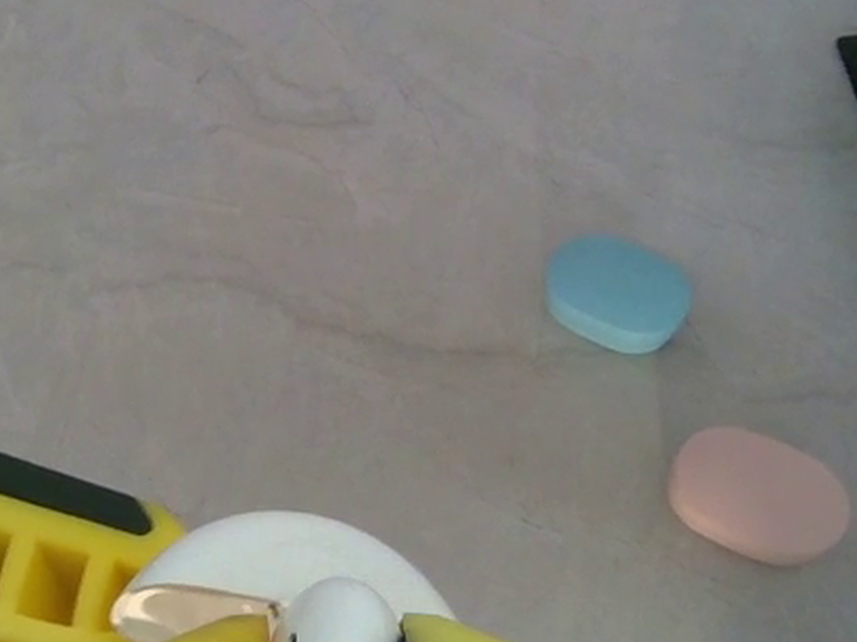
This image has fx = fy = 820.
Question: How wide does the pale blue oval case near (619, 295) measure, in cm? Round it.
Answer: 6 cm

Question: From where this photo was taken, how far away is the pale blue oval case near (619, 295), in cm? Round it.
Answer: 34 cm

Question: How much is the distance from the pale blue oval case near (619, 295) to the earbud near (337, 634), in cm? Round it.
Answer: 29 cm

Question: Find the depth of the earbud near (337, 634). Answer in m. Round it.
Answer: 0.08 m

